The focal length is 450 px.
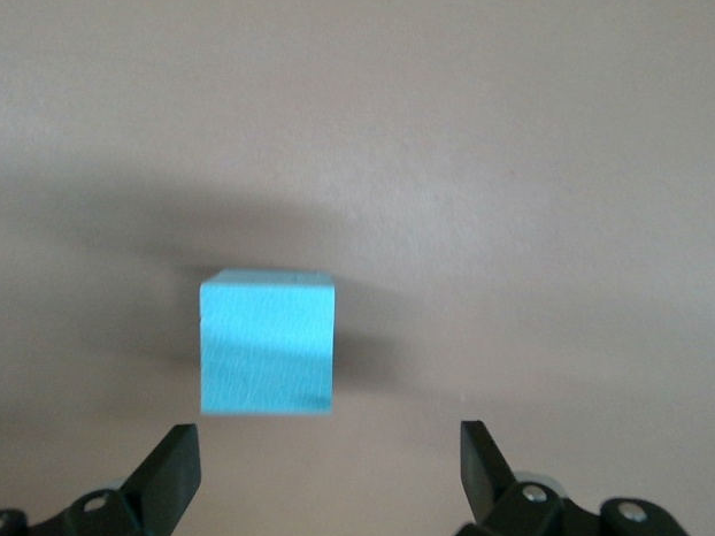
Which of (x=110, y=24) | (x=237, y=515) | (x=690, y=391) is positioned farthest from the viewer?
(x=690, y=391)

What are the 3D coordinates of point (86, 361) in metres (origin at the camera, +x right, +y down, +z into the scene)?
(-0.151, 0.052, 0.248)

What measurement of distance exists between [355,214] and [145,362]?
0.15 metres

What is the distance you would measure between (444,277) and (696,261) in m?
0.17

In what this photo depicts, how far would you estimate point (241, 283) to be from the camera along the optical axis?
0.20 m

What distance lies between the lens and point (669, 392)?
289 millimetres

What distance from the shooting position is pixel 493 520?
94mm

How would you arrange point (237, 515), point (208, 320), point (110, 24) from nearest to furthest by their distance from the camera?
1. point (208, 320)
2. point (110, 24)
3. point (237, 515)

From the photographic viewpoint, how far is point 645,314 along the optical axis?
28.0 cm

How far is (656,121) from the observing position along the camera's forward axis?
265mm

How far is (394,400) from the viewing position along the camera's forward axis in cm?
26.9

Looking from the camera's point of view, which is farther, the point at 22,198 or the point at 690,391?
the point at 690,391

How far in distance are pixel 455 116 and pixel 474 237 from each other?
7.0 cm

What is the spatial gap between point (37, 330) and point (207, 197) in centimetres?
11.9

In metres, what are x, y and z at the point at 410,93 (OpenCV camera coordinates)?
(0.030, -0.098, 0.248)

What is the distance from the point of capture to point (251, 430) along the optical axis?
0.26 metres

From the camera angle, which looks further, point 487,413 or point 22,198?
point 487,413

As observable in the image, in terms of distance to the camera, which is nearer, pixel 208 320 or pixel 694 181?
pixel 208 320

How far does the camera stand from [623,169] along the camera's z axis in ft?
0.88

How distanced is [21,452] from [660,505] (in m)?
0.40

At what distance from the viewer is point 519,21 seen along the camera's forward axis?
0.818ft

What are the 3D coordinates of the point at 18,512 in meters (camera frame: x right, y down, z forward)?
(-0.077, 0.056, 0.101)

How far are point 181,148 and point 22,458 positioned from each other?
19.6 centimetres
